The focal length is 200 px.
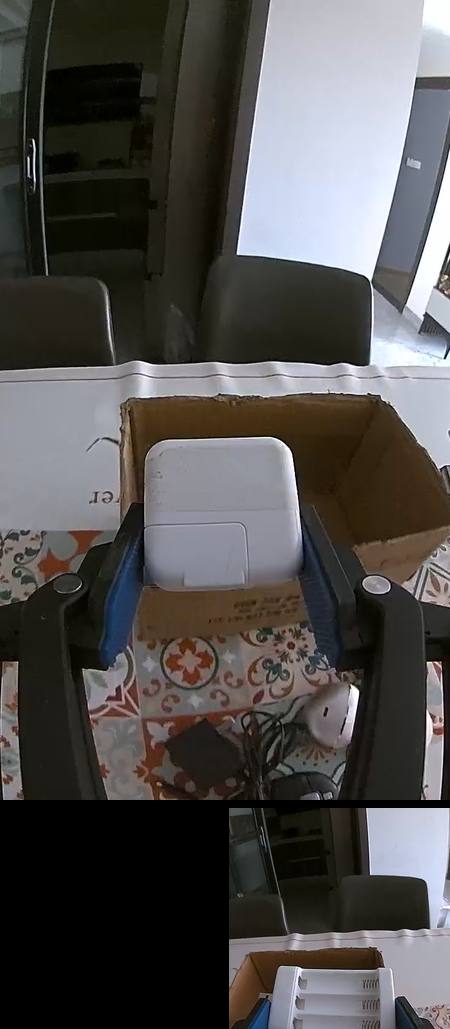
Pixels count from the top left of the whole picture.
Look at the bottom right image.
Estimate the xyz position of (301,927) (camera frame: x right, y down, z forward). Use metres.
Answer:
(-0.398, 0.088, 2.034)

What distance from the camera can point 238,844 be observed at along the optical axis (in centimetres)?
135.3

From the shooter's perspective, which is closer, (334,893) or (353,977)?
(353,977)

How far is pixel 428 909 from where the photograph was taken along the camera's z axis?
2.397 ft

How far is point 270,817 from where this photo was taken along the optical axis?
9.563 ft

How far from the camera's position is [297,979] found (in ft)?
0.370

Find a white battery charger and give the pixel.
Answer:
(333, 1004)

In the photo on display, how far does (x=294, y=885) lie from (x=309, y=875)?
34.6 cm

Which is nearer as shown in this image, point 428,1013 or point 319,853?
point 428,1013

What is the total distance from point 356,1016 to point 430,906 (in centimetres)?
158.4

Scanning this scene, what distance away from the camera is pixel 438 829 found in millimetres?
1170

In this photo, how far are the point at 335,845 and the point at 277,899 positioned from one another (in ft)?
3.229

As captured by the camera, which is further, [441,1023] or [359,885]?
[359,885]

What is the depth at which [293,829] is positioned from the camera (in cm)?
305.8

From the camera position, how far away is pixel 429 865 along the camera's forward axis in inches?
51.75

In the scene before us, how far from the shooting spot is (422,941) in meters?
0.553

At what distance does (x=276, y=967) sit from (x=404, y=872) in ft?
4.121

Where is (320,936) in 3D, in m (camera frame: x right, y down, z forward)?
(-0.060, 0.058, 0.616)
